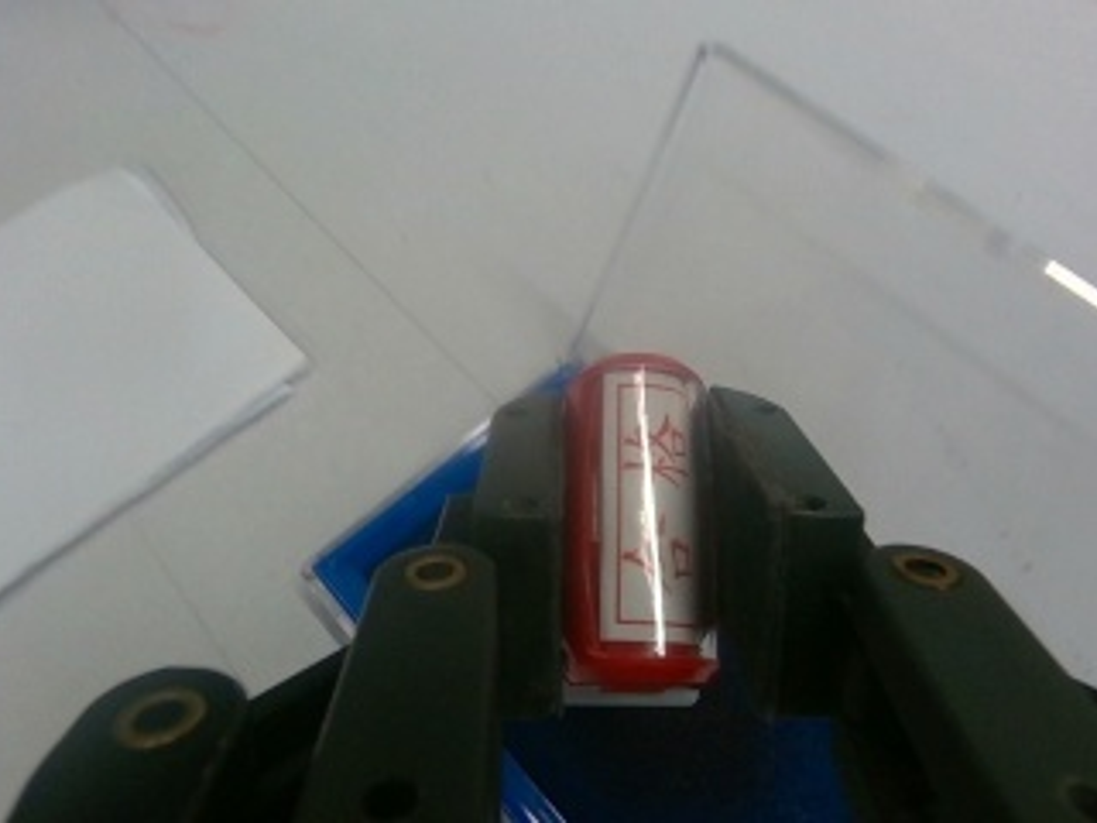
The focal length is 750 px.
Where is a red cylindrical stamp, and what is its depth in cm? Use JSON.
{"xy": [635, 625], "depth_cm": 9.0}
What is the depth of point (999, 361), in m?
0.22
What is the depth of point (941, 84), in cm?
27.1
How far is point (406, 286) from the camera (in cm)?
22.4
